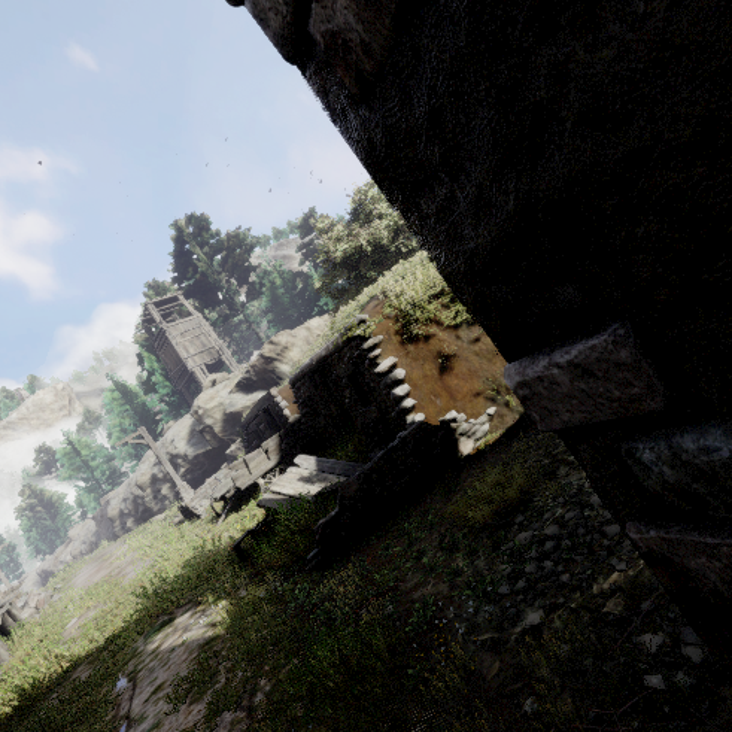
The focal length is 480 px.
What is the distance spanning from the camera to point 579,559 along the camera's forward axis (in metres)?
4.02

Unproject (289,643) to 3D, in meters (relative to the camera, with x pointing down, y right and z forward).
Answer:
(3.16, -0.85, 5.46)

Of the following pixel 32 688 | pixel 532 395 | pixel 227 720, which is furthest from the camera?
pixel 32 688

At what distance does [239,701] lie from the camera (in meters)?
4.94

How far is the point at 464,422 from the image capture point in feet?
26.7

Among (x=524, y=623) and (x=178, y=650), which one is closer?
(x=524, y=623)

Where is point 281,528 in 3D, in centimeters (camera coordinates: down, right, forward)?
(281, -144, 829)

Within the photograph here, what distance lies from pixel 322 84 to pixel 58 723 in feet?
30.0

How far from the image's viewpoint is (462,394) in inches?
331

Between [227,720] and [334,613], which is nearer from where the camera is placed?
[227,720]

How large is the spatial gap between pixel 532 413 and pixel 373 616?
380 cm

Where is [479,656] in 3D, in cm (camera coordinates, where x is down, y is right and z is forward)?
(231, 91, 373)

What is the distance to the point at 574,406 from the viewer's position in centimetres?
189

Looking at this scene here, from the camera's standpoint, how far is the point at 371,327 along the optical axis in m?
8.36

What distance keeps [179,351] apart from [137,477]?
9.27 m

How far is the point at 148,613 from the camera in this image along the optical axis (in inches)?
377

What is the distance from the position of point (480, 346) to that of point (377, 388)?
2.18 metres

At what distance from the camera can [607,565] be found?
3773mm

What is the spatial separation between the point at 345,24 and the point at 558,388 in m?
1.63

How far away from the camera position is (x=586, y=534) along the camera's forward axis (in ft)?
14.0

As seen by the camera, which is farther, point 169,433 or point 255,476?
point 169,433

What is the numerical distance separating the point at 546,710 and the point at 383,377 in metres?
5.98

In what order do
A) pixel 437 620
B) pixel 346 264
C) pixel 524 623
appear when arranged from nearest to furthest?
pixel 524 623 < pixel 437 620 < pixel 346 264
